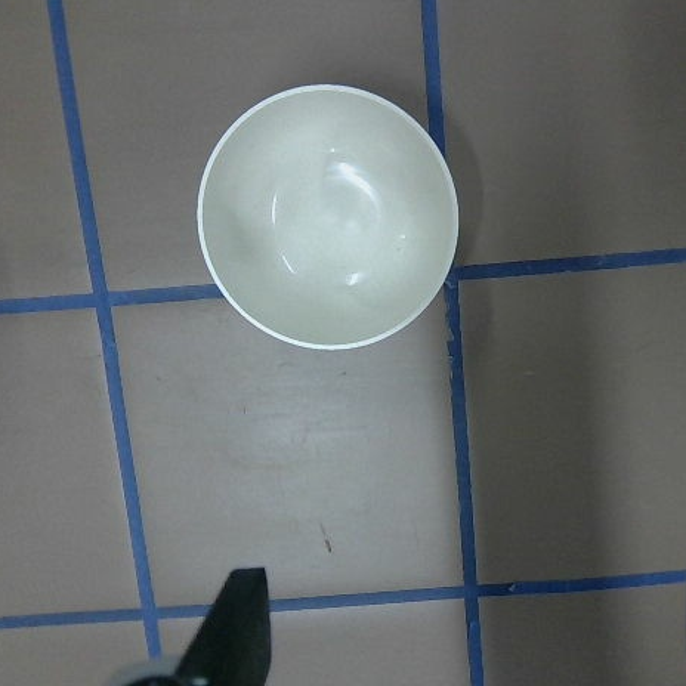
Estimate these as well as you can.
The bowl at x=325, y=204 lies to the gripper's left.
In the wrist view, the vertical jog that puts the tool tip in line with the bowl is 109 mm up.
The along-axis distance from the fingertips to the bowl works out to 311 mm.
